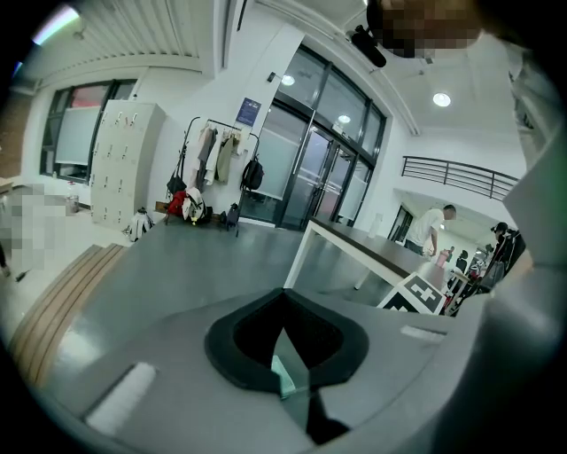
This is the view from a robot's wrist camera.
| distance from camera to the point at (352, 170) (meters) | 3.33 |
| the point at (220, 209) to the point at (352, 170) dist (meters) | 3.45 |
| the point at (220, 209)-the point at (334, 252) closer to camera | point at (220, 209) |
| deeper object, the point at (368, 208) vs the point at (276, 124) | point at (368, 208) |
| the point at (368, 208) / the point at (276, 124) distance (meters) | 3.48 |
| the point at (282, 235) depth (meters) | 2.67 |
